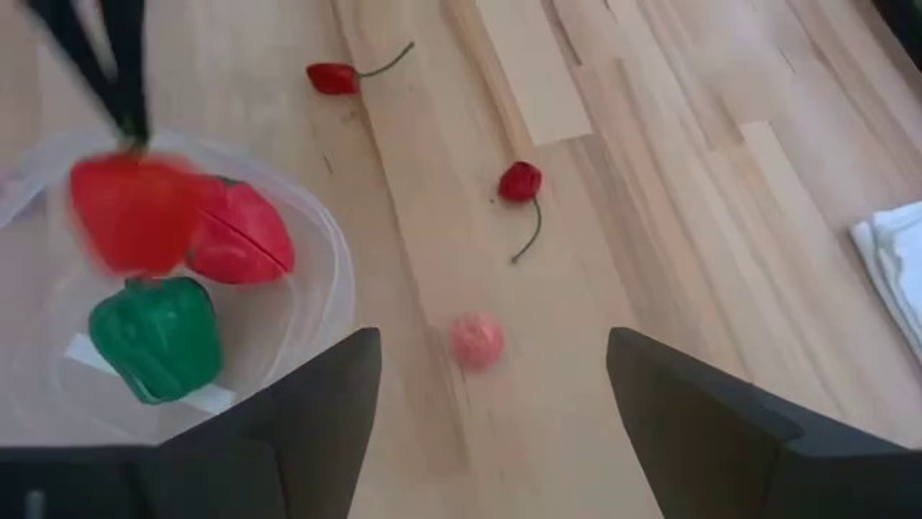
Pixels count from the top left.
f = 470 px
In the end effector's frame, what is the left/right and up/down move toward the red chili at pixel (334, 77)? Tell me briefly.
Go 0.085 m to the left and 0.061 m up.

On which side, left or right, of the fingers is the green pepper at pixel (156, 339)? Tell me briefly.
Pretty sure it's left.

Does the TCP fall short of the red chili at pixel (334, 77) after 0.1 m along its heading? Write 1 for yes and 0 for no.
1

Suppose you drive the end effector forward by 0.09 m. Would you still come up short of the green pepper at pixel (156, 339)? Write 1 for yes and 0 for no.
0

